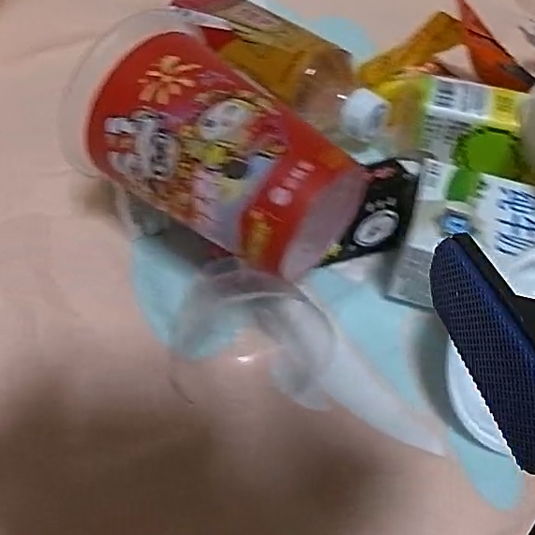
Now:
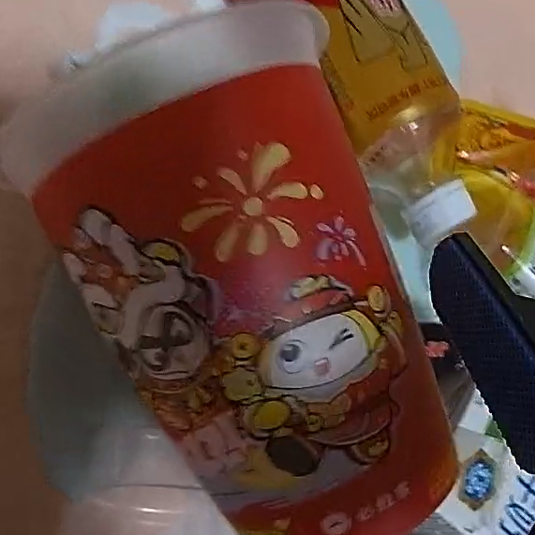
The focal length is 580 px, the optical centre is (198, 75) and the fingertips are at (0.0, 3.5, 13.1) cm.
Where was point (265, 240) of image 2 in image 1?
[178, 88]
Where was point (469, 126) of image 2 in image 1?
[376, 66]
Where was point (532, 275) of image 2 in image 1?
[436, 107]
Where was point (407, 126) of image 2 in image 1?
[309, 76]
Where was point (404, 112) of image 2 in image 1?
[303, 70]
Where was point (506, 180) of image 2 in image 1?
[408, 75]
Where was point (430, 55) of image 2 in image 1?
[308, 34]
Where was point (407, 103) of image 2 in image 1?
[301, 63]
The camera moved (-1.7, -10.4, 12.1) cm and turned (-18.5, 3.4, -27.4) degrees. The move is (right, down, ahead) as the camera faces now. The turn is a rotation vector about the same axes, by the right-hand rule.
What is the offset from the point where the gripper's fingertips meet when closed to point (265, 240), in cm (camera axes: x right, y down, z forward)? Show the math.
Match in image 1: (178, 88)
Lens distortion: small
With the camera's turn undone = (178, 88) rotated by (18.5, -3.4, 27.4) degrees = (185, -118)
Shift in y = -118 - 240 = -358 px
Pixels from centre = -118 - 75 = -193 px
Depth = (focal length · move down - pixels from centre · move ahead) / shift = (580 · (-10.4) - (-193) · 12.1) / (-358) = (-6032 - (-2335.3)) / (-358) = -3696.7 / (-358) = 10.3 cm
Right of the camera = (x - centre x) · depth / focal length = (265 - 198) · 10.3 / 580 = 1.2 cm
Down from the camera = (y - centre y) · depth / focal length = (240 - 75) · 10.3 / 580 = 2.9 cm
Offset = (right, down, depth) - fingertips = (1.2, 2.9, 10.3) - (0.0, 3.5, 13.1) = (1.2, -0.6, -2.8) cm
Would the fingertips close on that exact spot? maybe
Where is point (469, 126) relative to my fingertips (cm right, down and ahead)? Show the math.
Match in image 1: (376, 66)
Lens distortion: noticeable, but triangulation still works here
With the camera's turn undone = (376, 66) rotated by (18.5, -3.4, 27.4) degrees = (374, -41)
Shift in y = -41 - 126 = -167 px
Pixels from centre = -41 - 75 = -116 px
Depth = (focal length · move down - pixels from centre · move ahead) / shift = (580 · (-10.4) - (-116) · 12.1) / (-167) = (-6032 - (-1403.6)) / (-167) = -4628.4 / (-167) = 27.7 cm
Right of the camera ≈ 14.1 cm
Down from the camera ≈ 2.6 cm
Offset = (right, down, depth) - fingertips = (14.1, 2.6, 27.7) - (0.0, 3.5, 13.1) = (14.1, -0.9, 14.6) cm
Would the fingertips close on that exact spot? no
